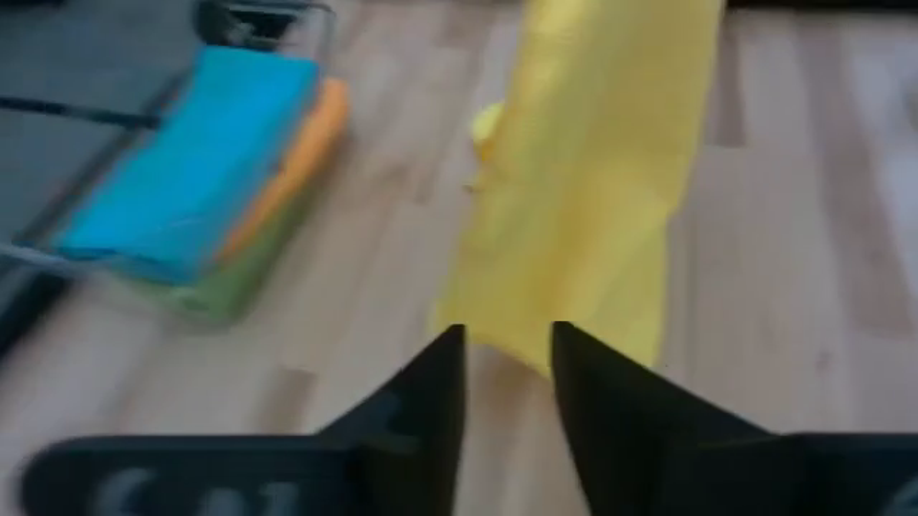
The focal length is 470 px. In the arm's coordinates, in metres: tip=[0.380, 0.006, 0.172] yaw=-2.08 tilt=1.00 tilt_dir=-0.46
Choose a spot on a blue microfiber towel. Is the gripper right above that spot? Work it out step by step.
Blue microfiber towel: pixel (158, 215)
Spot straight below the gripper: (510, 493)
Offset right in the image ≈ -0.204 m
Offset up in the image ≈ 0.142 m
Image right, in the arm's axes = (cos(yaw), sin(yaw)) = (cos(-2.08), sin(-2.08)) = (-0.487, -0.873)
Image up, in the arm's axes = (-sin(yaw), cos(yaw)) = (0.873, -0.487)
Move = offset right × image right + offset up × image up = -0.204 × (-0.487, -0.873) + 0.142 × (0.873, -0.487) = (0.223, 0.109) m
Target = tip + move = (0.380, 0.006) + (0.223, 0.109) = (0.603, 0.115) m
Length of the move = √(0.223² + 0.109²) = 0.248 m
Lined up (within 0.02 m)? 0.248 ≥ 0.02, so no
